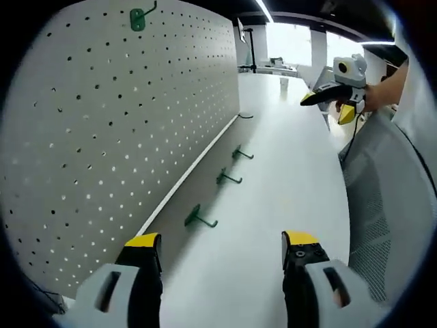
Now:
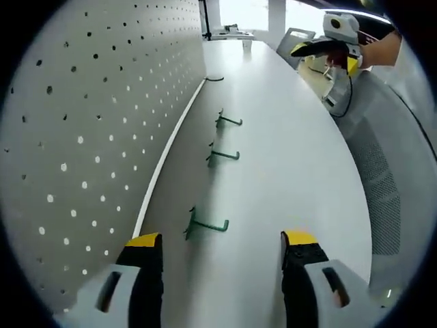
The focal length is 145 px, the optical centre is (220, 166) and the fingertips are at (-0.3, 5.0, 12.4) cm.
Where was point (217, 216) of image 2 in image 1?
[211, 216]
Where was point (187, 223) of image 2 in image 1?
[190, 215]
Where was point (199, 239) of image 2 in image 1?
[194, 228]
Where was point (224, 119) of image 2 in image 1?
[240, 152]
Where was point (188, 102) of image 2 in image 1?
[217, 135]
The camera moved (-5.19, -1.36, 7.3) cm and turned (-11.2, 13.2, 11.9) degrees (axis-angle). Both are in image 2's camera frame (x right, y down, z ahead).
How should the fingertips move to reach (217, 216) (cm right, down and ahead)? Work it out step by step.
Same point in image 1: (211, 216)
Lens distortion: small
With the camera's turn undone = (211, 216) rotated by (11.2, -13.2, -11.9) degrees = (185, 191)
Shift in x = 185 - 217 = -32 px
Pixels from centre = 185 - 220 = -35 px
Depth = (focal length * move right - pixels from centre * move ahead) / shift = (145 * (-5.19) - (-35) * 7.3) / (-32) = (-752.55 - (-255.5)) / (-32) = -497.05 / (-32) = 15.5 cm
Right of the camera: about -0.3 cm
Down from the camera: about 5.5 cm
From the fingertips = (right, down, depth) - fingertips = (-0.3, 5.5, 15.5) - (-0.3, 5.0, 12.4) = (0.0, 0.5, 3.1) cm
Would the fingertips close on that exact spot? no
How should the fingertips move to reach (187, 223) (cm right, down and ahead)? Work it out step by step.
Same point in image 1: (190, 215)
Lens distortion: small
With the camera's turn undone = (190, 215) rotated by (11.2, -13.2, -11.9) degrees = (164, 196)
Shift in y = 196 - 223 = -27 px
Pixels from centre = 196 - 166 = 30 px
Depth = (focal length * move down - pixels from centre * move ahead) / shift = (145 * (-1.36) - 30 * 7.3) / (-27) = (-197.2 - 219) / (-27) = -416.2 / (-27) = 15.4 cm
Right of the camera: about -3.7 cm
Down from the camera: about 6.4 cm
From the fingertips = (right, down, depth) - fingertips = (-3.7, 6.4, 15.4) - (-0.3, 5.0, 12.4) = (-3.4, 1.4, 3.0) cm
Would the fingertips close on that exact spot? no
